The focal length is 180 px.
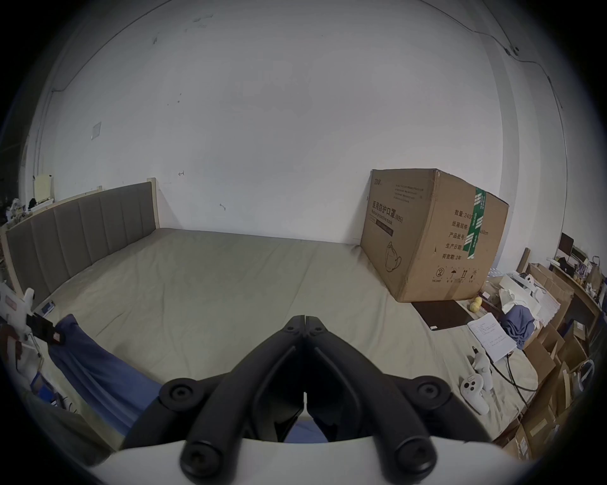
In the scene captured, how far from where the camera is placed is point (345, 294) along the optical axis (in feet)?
2.066

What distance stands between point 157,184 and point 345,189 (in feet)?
4.407

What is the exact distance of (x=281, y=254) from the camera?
896mm

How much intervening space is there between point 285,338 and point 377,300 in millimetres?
616

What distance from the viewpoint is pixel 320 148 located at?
3.179 feet

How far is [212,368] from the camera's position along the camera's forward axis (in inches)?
11.74

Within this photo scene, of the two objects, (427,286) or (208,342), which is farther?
(427,286)

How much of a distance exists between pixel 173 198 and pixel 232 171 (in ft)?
1.694

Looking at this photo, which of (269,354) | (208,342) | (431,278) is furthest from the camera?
(431,278)

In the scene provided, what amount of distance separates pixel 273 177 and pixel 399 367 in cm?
107.4

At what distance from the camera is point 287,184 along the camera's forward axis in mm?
1048

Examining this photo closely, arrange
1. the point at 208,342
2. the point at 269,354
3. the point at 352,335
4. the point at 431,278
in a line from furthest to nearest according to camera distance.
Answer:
1. the point at 431,278
2. the point at 352,335
3. the point at 208,342
4. the point at 269,354

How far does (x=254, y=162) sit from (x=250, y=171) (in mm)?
63

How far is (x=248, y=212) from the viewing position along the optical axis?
3.632 feet

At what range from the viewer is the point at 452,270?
54.9 cm

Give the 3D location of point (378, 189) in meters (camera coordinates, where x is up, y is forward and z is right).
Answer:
(0.296, 0.910, 0.417)

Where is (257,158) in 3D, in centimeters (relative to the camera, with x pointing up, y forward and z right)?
(50.6, 98.9, -27.7)

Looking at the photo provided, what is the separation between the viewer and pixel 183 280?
0.576 m

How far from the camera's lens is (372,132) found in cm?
92.0

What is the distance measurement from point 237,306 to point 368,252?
0.779m

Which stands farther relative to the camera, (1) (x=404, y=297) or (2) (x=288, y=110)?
(2) (x=288, y=110)

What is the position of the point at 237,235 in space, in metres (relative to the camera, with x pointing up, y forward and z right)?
(0.048, 1.102, -0.419)

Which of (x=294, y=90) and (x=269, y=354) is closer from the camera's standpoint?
(x=269, y=354)
